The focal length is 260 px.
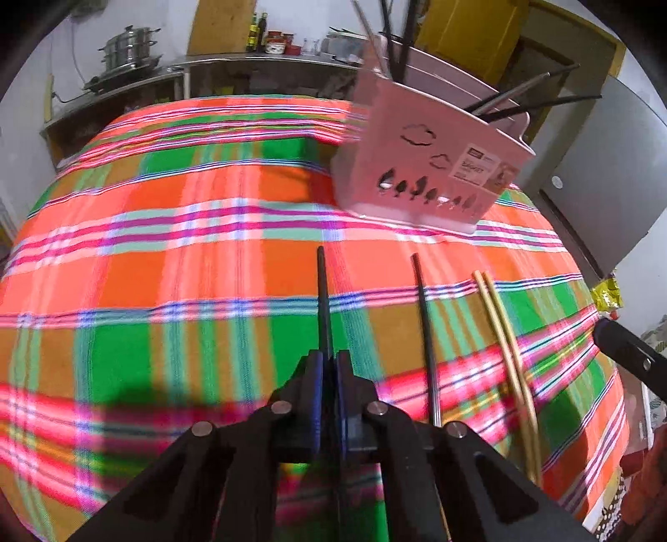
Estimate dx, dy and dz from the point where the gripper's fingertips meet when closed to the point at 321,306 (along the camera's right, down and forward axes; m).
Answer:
(-0.005, -0.026, 0.012)

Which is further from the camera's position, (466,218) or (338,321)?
(466,218)

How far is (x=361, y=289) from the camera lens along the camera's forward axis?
0.156m

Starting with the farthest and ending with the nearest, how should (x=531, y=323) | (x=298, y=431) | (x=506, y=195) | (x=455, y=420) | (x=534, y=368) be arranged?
1. (x=506, y=195)
2. (x=531, y=323)
3. (x=534, y=368)
4. (x=455, y=420)
5. (x=298, y=431)

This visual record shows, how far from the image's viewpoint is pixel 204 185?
17.3 cm

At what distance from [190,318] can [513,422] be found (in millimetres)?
214

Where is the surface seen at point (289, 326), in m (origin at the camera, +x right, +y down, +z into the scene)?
(-0.022, 0.018, 0.133)

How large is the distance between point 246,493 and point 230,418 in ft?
0.217

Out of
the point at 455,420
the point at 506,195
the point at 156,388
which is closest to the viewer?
the point at 156,388

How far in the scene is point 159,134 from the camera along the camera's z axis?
208 millimetres

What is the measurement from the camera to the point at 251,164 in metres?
0.196

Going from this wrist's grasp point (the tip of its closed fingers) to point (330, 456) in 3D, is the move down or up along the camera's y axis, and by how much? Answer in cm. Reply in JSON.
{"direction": "down", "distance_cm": 4.0}

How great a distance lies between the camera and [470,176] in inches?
6.55

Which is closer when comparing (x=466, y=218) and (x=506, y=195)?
(x=466, y=218)

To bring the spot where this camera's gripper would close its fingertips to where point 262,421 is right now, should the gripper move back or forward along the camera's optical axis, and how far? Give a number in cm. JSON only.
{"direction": "back", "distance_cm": 6.1}

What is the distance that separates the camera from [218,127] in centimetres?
22.7

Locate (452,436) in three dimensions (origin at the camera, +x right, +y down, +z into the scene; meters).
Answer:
(0.036, 0.043, 0.060)

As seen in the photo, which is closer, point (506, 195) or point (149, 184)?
point (149, 184)

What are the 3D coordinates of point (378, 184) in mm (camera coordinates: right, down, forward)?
(35, -80, 176)

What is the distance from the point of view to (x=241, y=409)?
10.5 cm

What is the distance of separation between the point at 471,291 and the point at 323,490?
170mm

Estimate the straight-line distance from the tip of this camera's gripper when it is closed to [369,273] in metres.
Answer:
0.063

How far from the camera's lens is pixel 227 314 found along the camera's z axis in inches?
5.01

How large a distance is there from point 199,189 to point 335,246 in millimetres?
117

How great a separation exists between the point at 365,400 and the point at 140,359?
11.1cm

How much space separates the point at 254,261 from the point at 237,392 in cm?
7.7

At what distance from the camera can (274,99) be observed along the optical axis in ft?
1.168
